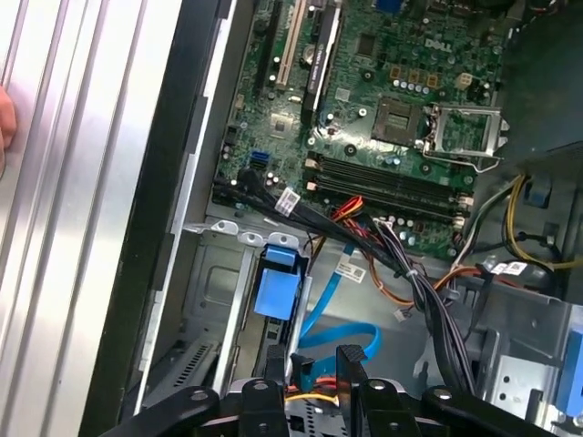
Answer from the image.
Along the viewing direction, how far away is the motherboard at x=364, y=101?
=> approximately 34.9 cm
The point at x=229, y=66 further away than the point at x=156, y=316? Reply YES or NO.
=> YES
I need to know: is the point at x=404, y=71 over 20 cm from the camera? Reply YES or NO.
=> YES
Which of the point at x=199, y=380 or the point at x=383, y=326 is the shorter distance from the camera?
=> the point at x=199, y=380
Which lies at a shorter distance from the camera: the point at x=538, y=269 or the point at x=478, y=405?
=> the point at x=478, y=405
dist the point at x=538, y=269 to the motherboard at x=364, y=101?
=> approximately 23.0 cm
